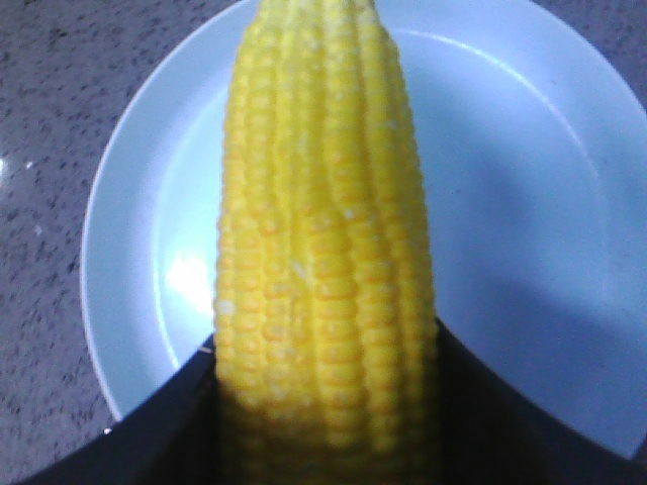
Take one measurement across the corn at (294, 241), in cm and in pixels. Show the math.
Actual size ≈ 4.0 cm
Edge pixels: (218, 243), (428, 240)
Size in pixels = √((428 − 218)² + (243 − 240)²) = 210 px
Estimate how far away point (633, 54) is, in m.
0.164
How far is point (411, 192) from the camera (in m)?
0.096
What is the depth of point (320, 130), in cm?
9.0
